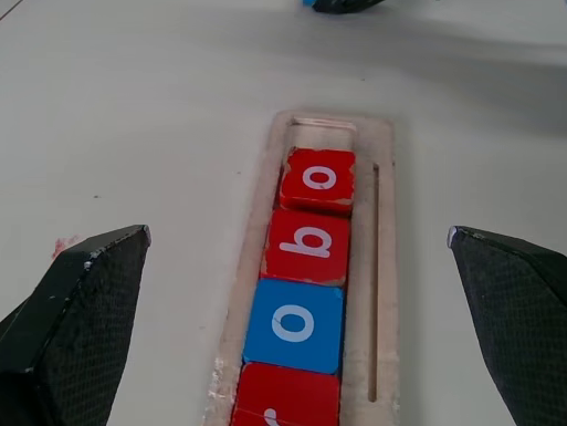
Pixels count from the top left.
Input: what depth is the point at (493, 328) at
Use cm. Format: JSON
Output: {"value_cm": 9}
Input: I want the one farther from the camera, the point at (319, 156) or the point at (239, 329). Format: JSON
Output: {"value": "point at (319, 156)"}
Input: Say whether the point at (269, 334) sits closer to the lens than the point at (119, 290) does. Format: JSON
Output: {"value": false}
Input: For this image, determine the depth of the point at (203, 146). Use cm. Format: JSON
Output: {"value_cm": 21}
Input: What depth would a depth sensor at the camera report for the point at (226, 209), in cm? Format: JSON
Output: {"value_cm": 19}
Input: Please determine how far apart the point at (493, 328) and the point at (203, 146) are. Use cm. Format: JSON
Output: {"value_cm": 16}
